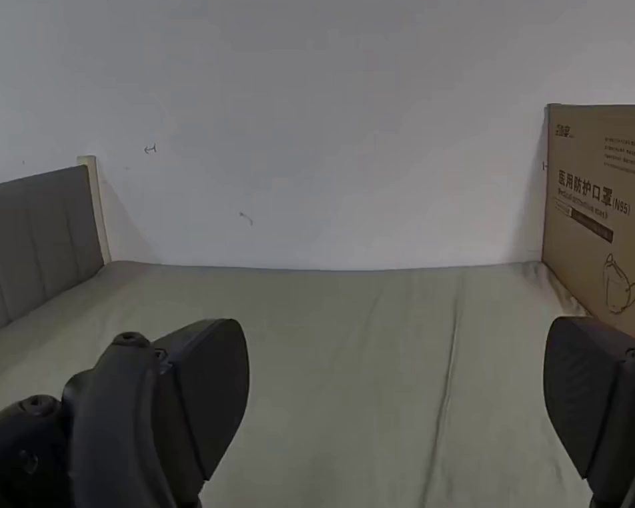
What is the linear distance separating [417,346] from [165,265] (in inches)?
35.74

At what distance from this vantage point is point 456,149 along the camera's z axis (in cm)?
101.0

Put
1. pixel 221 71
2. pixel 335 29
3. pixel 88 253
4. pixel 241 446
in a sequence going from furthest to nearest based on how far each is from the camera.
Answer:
1. pixel 88 253
2. pixel 221 71
3. pixel 335 29
4. pixel 241 446

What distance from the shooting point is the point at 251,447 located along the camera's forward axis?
0.548 m

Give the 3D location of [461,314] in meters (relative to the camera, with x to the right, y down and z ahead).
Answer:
(0.332, 0.154, 0.856)

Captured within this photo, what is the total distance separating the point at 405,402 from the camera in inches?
24.26

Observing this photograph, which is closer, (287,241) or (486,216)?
(486,216)

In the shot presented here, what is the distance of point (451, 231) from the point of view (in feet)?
3.610

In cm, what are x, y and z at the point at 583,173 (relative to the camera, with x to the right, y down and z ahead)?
(64.3, -16.9, 74.6)

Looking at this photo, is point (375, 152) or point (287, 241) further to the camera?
point (287, 241)

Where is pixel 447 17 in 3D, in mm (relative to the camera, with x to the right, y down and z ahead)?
(355, -663, 872)

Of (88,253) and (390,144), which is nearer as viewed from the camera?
(390,144)

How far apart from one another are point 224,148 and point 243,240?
11.67 inches

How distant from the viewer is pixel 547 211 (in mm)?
1005

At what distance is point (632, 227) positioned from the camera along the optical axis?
0.562 meters

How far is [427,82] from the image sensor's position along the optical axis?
955 millimetres

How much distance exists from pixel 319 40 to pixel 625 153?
0.860 meters

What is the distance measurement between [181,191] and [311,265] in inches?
19.23

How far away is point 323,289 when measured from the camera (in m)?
1.068

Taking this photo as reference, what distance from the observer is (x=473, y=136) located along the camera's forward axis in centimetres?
98.7

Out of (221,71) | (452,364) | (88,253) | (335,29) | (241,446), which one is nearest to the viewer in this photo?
(241,446)

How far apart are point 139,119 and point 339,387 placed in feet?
3.392

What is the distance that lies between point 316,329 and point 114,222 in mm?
897
